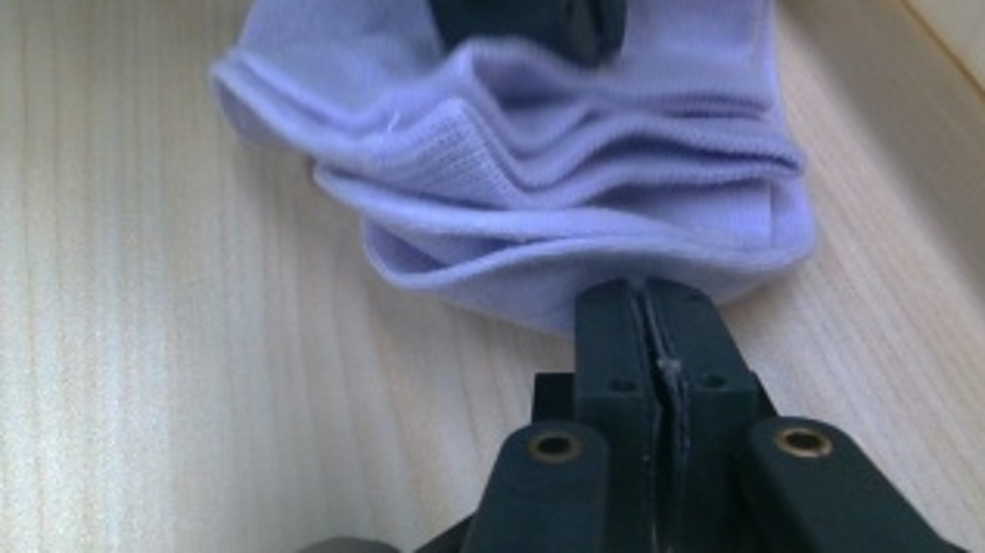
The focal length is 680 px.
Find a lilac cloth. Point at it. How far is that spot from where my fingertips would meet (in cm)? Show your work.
Where the fingertips would meet: at (629, 349), depth ~ 11.2 cm
Lilac cloth: at (542, 178), depth ~ 9.2 cm
Forward = object depth - fingertip depth = 9.2 - 11.2 = -2.0 cm
Right of the fingertips ~ -1.4 cm
Down from the fingertips ~ -2.5 cm
Total distance = sqrt(forward**2 + right**2 + down**2) = sqrt((-2.0)**2 + (-1.4)**2 + (-2.5)**2) = 3.5 cm
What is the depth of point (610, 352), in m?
0.078
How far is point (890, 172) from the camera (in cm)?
13.1
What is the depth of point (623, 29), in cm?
9.9
